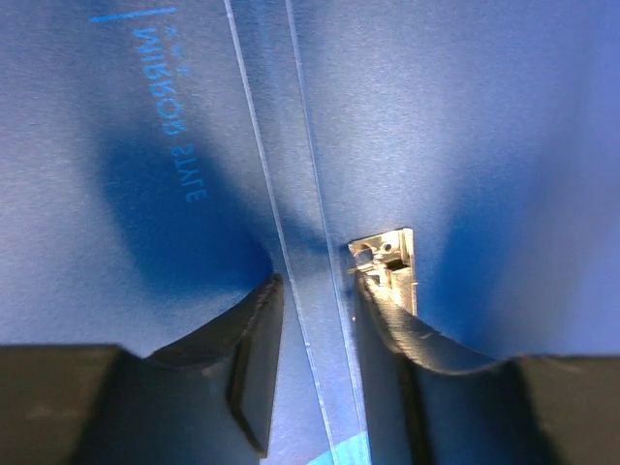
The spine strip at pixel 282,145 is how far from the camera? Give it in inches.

5.2 inches.

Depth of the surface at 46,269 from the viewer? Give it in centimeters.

12.1 centimeters.

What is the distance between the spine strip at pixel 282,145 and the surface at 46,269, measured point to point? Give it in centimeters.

8.7 centimeters.

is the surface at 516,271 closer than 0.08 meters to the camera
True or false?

False.

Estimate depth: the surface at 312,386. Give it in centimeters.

17.6 centimeters.

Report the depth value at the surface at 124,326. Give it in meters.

0.136 meters.

